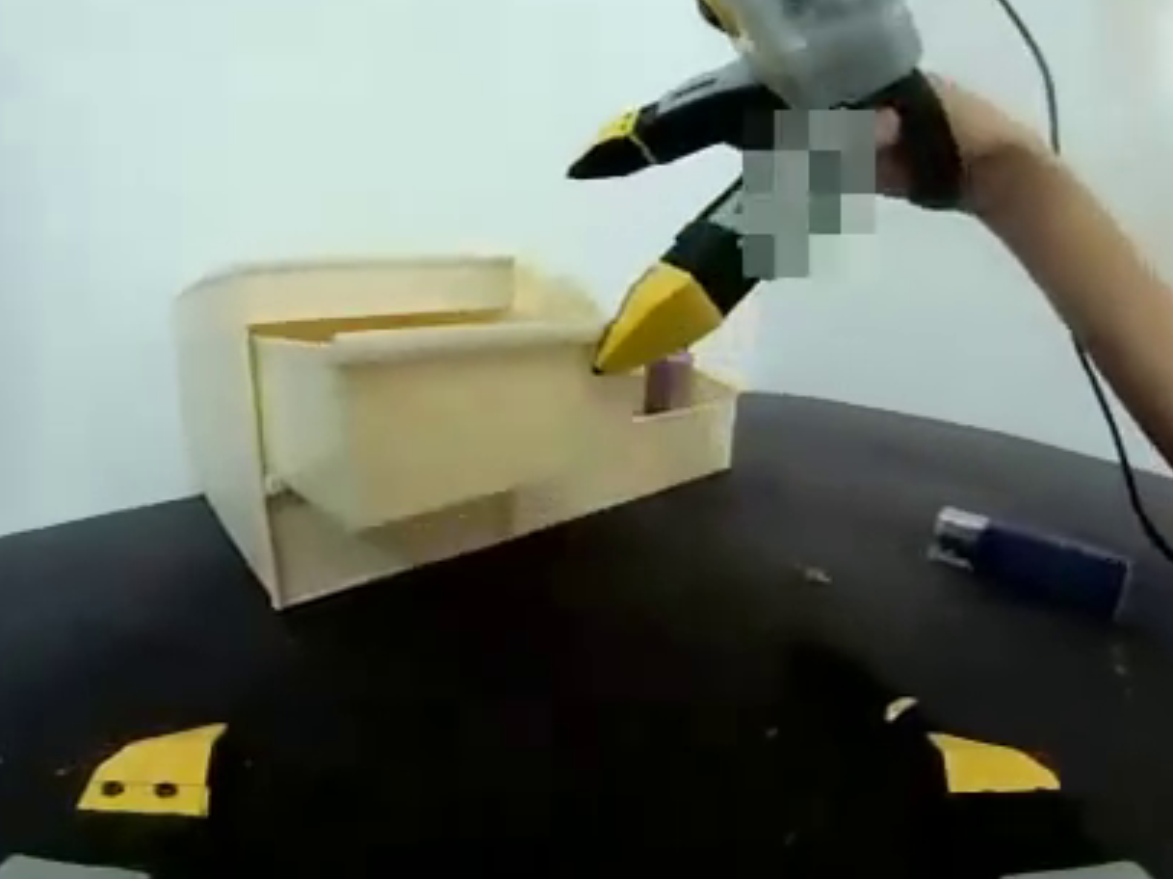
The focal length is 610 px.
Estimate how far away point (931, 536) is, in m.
0.321
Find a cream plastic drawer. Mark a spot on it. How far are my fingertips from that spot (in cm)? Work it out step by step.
Where the fingertips would meet: at (553, 704), depth ≈ 12.4 cm
Cream plastic drawer: at (388, 423), depth ≈ 18.5 cm
Ahead = object depth - fingertip depth = 18.5 - 12.4 = 6.1 cm
Right of the fingertips ≈ -5.2 cm
Down from the fingertips ≈ -6.4 cm
Distance = √(ahead² + right² + down²) = √(6.1² + (-5.2)² + (-6.4)²) = 10.3 cm
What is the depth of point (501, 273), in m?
0.283
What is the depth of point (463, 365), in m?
0.194
